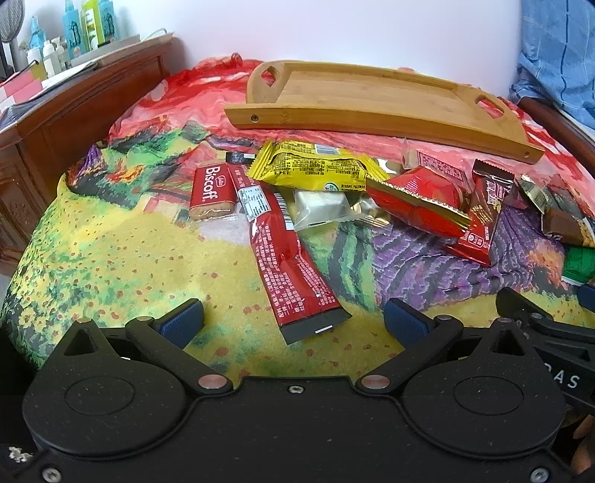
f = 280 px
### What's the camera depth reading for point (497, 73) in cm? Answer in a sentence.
Its depth is about 52.8 centimeters.

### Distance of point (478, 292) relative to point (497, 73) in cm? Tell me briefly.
Somewhere around 77.3 centimeters.

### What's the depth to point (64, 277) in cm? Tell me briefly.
15.8 centimeters, roughly.

